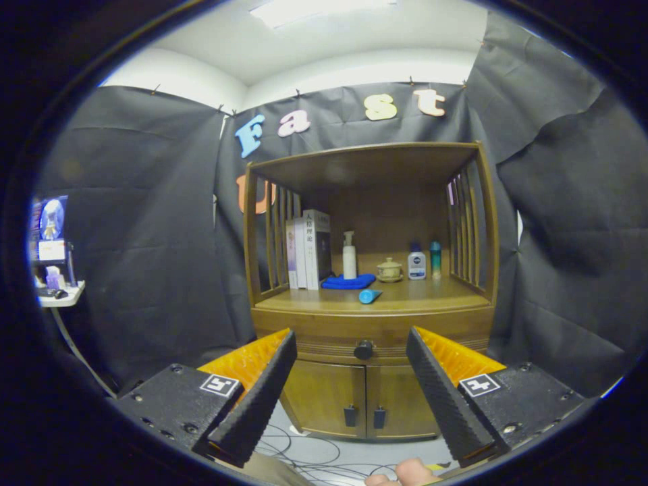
Checking the closed drawer at pixel (329, 335) against the spot at pixel (420, 214), the one with less depth is the closed drawer at pixel (329, 335).
Depth comparison of the spot at pixel (426, 144) and the spot at pixel (505, 262): the farther is the spot at pixel (505, 262).
The picture puts the spot at pixel (303, 227) at a depth of 64.6 cm.
The distance between the lens and the spot at pixel (354, 165) is 50.9 cm.
The spot at pixel (246, 130) has a depth from the camera of 124.5 cm.
The range from the camera to the spot at pixel (258, 192) is 114.1 cm.
The closed drawer at pixel (329, 335) and the spot at pixel (420, 214) are 53.4 cm apart.
